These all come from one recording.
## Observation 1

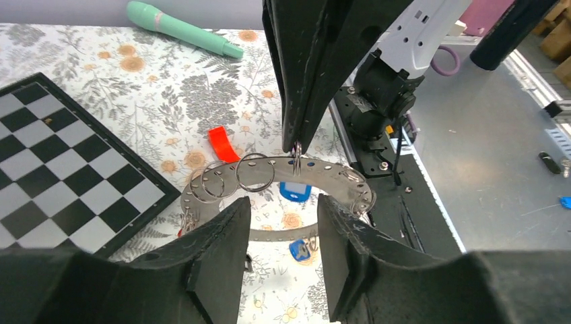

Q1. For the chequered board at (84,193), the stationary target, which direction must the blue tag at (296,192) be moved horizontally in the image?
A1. left

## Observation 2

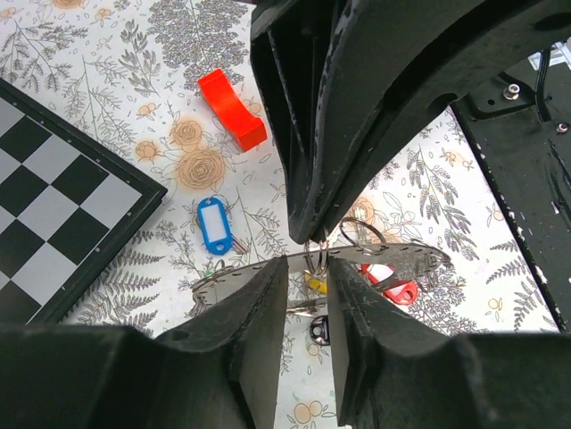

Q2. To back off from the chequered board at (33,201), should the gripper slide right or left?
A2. right

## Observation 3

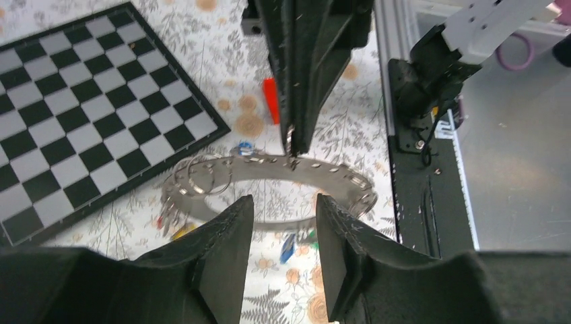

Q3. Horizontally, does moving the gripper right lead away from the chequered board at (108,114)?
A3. yes

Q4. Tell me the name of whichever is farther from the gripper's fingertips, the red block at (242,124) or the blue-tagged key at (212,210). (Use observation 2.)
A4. the red block

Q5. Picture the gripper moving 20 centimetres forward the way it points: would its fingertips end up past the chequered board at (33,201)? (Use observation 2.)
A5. yes

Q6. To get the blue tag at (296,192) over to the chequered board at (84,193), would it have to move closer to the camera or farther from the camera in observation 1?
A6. farther

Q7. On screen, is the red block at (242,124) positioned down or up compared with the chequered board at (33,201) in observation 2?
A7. up

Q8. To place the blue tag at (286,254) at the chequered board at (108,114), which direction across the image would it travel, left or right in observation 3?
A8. left

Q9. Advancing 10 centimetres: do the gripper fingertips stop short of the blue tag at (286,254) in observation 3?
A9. no

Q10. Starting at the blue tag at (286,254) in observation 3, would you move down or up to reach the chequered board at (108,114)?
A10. up

